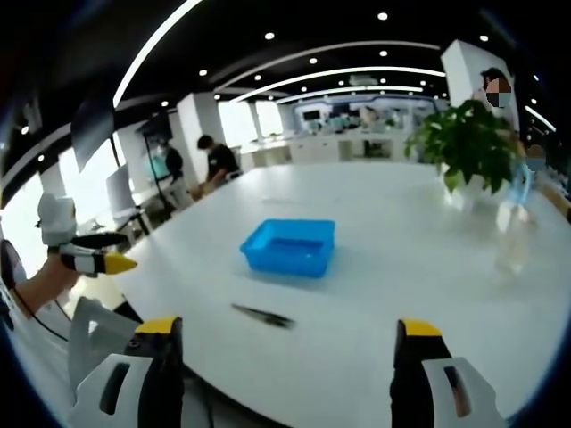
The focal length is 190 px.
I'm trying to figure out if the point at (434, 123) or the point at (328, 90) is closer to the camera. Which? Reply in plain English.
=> Of the point at (434, 123) and the point at (328, 90), nearest the camera position is the point at (434, 123).
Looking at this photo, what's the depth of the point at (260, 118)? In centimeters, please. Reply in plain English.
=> Relative to the camera, the point at (260, 118) sits at a depth of 488.6 cm.
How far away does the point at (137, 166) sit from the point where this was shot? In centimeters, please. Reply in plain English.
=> The point at (137, 166) is at a depth of 260.8 cm.
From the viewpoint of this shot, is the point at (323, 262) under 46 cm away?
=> Yep
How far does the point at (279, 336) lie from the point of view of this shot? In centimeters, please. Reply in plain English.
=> The z-distance from the camera to the point at (279, 336) is 24.1 cm.
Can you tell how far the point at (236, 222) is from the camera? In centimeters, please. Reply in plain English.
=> The camera depth at the point at (236, 222) is 59.7 cm.
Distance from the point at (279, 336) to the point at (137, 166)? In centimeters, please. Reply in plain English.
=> Between the point at (137, 166) and the point at (279, 336), the distance is 393.2 cm.
